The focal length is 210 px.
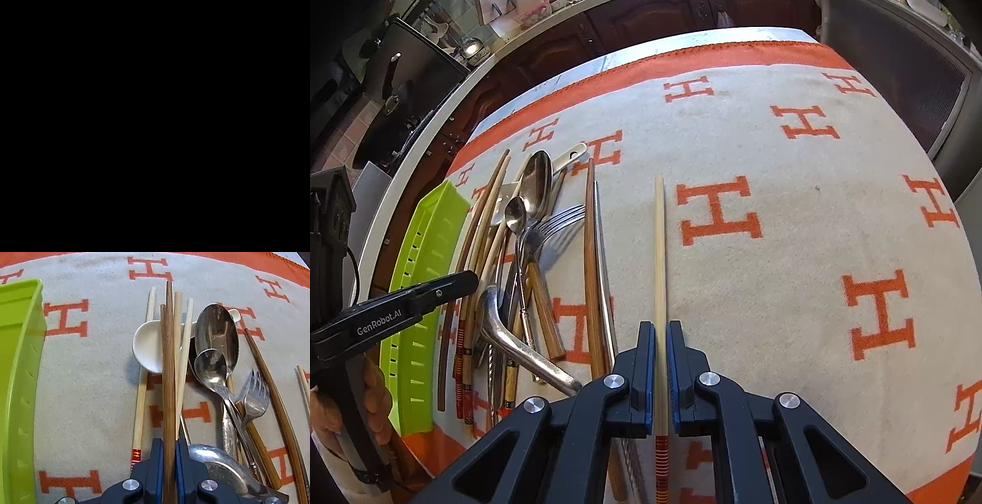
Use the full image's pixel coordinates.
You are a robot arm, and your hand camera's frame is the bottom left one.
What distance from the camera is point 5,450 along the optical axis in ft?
0.270

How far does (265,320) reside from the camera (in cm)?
20.8

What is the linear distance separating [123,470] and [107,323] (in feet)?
0.396

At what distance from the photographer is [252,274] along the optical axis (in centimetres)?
24.2

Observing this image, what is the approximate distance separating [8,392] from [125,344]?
0.100 meters

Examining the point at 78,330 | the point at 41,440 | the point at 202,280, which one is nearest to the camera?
the point at 41,440

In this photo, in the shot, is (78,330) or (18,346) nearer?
(18,346)

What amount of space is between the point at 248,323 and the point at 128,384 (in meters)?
0.143

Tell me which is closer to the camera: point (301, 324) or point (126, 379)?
point (126, 379)

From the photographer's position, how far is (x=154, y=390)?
156mm

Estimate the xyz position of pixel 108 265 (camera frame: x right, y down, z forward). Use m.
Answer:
(-0.053, -0.127, 0.203)

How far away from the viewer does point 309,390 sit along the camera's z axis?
0.593 feet

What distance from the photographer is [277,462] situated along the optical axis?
14.7cm

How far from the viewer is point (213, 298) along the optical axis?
0.205m

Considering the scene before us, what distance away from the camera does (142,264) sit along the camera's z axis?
21.1cm

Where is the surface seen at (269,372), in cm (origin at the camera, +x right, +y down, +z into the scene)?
(11.2, -0.8, 18.1)

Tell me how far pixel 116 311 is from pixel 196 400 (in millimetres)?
106
